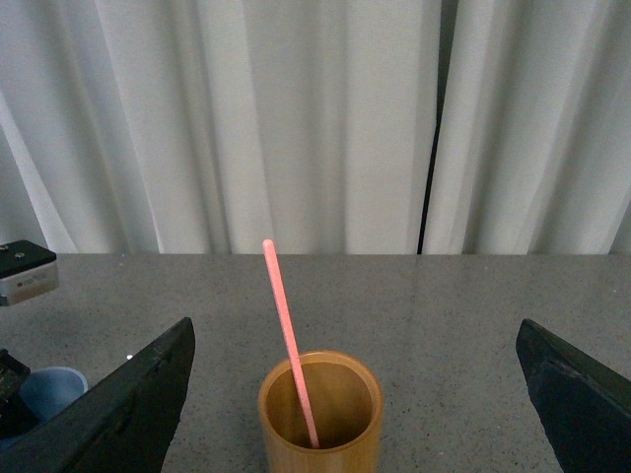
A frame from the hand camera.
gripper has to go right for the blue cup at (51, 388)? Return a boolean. false
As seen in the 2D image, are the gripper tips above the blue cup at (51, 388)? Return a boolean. true
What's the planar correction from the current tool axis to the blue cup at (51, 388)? 21.5 centimetres to the left, 18.3 centimetres down
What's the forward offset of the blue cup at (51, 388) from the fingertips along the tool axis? 13.0 centimetres
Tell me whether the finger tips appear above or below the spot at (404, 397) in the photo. above
